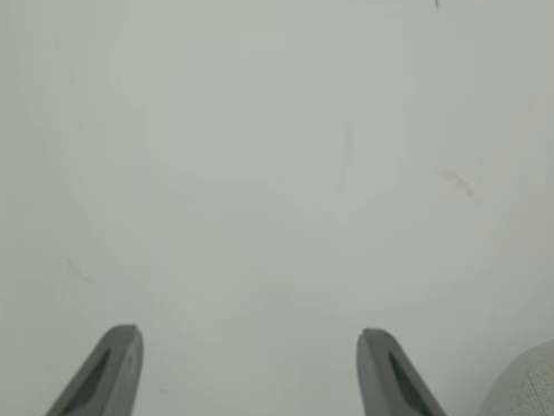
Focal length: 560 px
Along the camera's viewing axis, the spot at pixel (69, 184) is 22.8 inches out.
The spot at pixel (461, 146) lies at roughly 20.9 inches from the camera.
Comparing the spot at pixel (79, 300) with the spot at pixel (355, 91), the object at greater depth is the spot at pixel (79, 300).
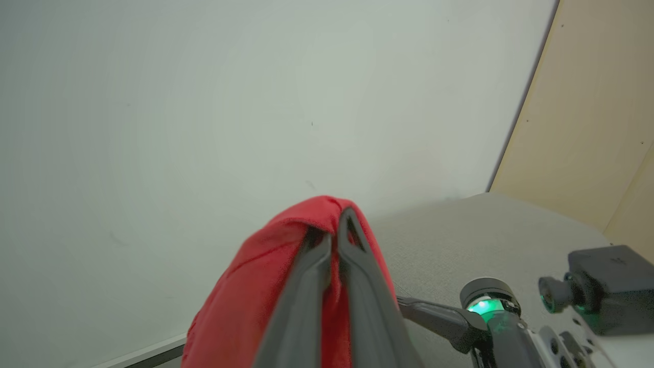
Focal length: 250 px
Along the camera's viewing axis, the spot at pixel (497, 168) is 55.9 inches out.
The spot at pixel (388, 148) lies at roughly 32.7 inches from the camera.
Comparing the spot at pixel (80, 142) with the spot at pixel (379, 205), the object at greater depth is the spot at pixel (379, 205).
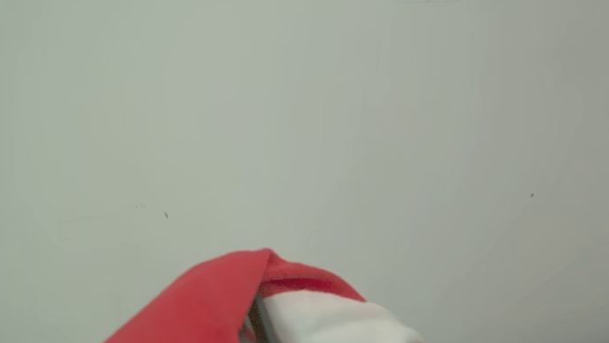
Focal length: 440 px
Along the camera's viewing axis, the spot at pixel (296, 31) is 24.2 inches out.
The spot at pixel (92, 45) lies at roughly 21.0 inches from the camera.
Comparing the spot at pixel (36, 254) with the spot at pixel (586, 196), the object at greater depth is the spot at pixel (586, 196).
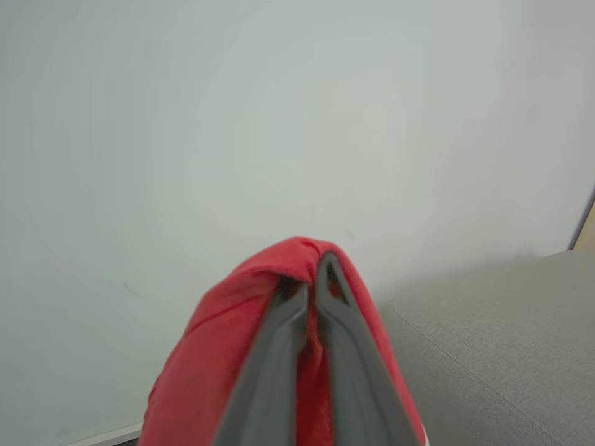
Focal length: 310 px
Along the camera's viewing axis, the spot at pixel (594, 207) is 47.1 inches out.
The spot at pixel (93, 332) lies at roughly 18.0 inches from the camera.
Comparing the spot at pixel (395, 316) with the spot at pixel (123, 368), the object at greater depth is the spot at pixel (395, 316).
